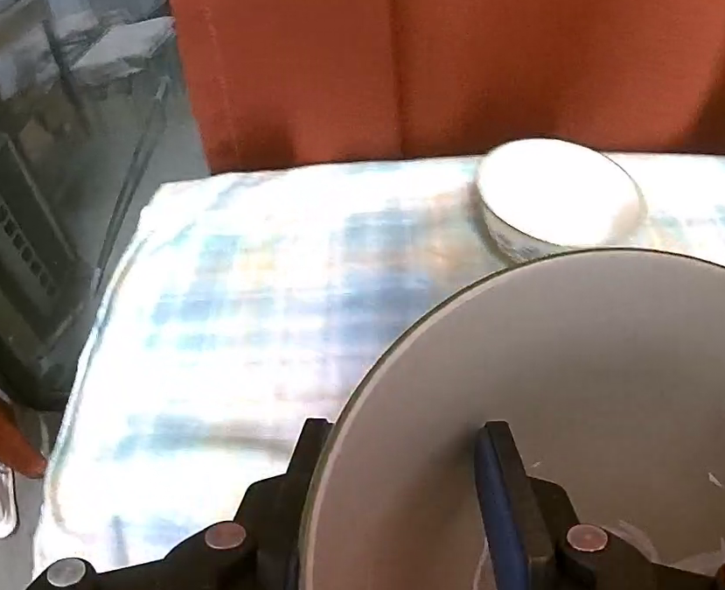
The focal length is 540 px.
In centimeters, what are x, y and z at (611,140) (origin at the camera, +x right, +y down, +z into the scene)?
(24.9, -15.7, 48.6)

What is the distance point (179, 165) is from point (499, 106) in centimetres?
155.5

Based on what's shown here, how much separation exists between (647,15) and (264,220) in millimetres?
381

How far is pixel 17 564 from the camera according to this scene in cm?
91.9

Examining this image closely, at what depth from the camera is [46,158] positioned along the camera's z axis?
1691mm

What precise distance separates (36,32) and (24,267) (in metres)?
1.068

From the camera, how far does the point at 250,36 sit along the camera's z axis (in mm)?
412

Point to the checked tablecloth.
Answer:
(260,314)

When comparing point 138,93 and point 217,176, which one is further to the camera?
point 138,93

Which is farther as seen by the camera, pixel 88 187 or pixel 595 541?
pixel 88 187

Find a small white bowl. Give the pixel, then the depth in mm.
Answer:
[561, 205], 402 mm

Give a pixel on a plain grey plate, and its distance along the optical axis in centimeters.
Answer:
(574, 384), 12.2 centimeters

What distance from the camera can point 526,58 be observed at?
0.416 metres

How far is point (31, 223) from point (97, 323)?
3.870ft

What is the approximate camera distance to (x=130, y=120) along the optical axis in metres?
1.911

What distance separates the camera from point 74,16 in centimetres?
183.3

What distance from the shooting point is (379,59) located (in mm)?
409

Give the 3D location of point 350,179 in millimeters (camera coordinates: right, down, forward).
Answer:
(-12, -102, 474)

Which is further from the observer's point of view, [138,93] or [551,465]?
[138,93]

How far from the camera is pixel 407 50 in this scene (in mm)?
407
